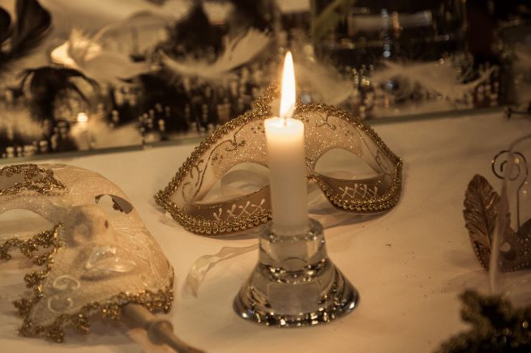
- Would you mind estimating how wide the glass candle holder at 294,282 is (inches)?
- 2.5 in
- Compute the real length of the gold feather at 481,216. Use inches.
- 2.3 in
- Could you work out the distance between the black feather at 8,36 and the glass candle holder at 294,282 (inches)?
- 23.5 in
- How long do you think the masquerade mask at 254,150 is (inches)?
- 6.5 in
